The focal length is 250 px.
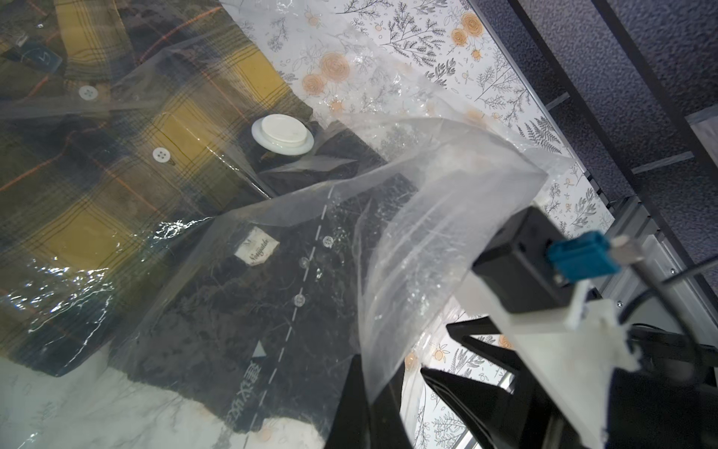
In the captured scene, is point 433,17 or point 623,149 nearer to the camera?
point 433,17

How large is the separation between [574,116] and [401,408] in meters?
0.547

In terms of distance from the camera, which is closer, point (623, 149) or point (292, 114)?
point (292, 114)

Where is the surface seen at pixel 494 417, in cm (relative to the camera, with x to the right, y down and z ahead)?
(7.4, 10.2, 14.1)

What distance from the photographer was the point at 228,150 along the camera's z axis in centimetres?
24.4

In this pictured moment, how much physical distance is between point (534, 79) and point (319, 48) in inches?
16.45

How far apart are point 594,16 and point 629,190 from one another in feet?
0.927

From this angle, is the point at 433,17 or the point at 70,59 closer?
the point at 70,59

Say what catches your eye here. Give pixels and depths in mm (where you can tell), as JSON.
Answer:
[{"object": "vacuum bag", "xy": [447, 174]}, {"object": "yellow plaid shirt", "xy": [98, 174], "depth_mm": 199}, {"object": "round white valve cap", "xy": [283, 133], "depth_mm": 242}]

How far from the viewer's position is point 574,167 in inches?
16.78

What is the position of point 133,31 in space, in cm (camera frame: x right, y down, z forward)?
(-21.1, -16.5, 23.2)

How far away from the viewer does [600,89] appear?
1.376ft

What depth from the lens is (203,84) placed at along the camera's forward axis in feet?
0.829

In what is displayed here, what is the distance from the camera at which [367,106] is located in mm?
335

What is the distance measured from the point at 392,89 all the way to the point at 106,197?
326mm

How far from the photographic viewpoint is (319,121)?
0.312m

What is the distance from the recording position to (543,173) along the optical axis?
38.6 cm

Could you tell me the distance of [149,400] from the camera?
0.732 feet
